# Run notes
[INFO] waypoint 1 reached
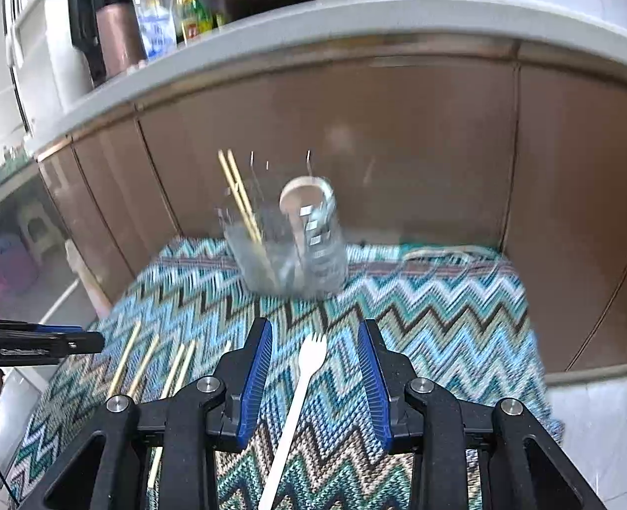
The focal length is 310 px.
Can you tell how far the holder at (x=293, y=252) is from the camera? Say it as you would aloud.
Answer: three hundred sixty millimetres
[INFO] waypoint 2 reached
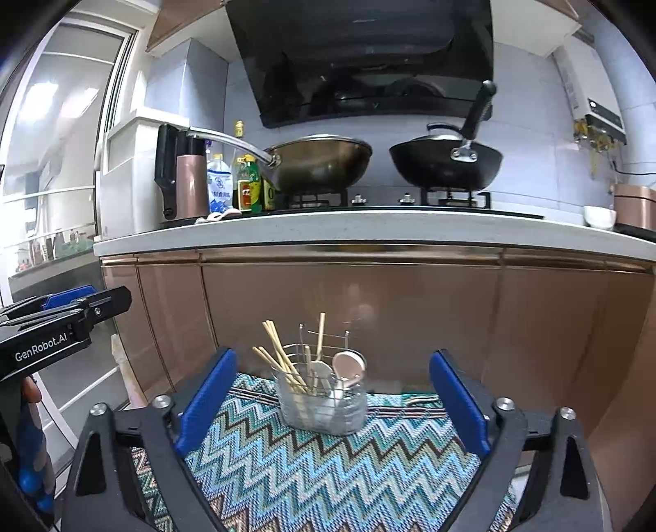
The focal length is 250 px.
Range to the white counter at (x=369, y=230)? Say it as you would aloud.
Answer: three hundred seventy-two millimetres
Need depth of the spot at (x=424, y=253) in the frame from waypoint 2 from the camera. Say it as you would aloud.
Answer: three hundred sixty-eight millimetres
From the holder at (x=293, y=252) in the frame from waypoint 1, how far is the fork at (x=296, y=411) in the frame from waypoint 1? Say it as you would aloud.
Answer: one hundred seventy-nine millimetres
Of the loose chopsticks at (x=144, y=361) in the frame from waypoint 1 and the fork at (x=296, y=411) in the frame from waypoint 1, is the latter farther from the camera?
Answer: no
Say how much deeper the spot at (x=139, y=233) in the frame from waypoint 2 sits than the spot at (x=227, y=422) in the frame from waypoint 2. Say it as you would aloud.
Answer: one hundred thirty millimetres
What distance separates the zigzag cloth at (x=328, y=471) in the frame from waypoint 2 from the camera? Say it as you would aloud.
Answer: two hundred eighty-eight millimetres
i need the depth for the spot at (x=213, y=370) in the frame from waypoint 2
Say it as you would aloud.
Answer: ninety-two millimetres
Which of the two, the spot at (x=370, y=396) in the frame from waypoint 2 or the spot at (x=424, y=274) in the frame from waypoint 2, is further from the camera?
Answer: the spot at (x=370, y=396) in the frame from waypoint 2
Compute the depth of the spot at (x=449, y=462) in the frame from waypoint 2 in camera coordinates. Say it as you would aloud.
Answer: two hundred seventy-one millimetres
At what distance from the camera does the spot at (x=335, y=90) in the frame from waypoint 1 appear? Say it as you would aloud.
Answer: three hundred thirty-five millimetres
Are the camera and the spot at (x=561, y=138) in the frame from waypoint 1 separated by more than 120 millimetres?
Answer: yes
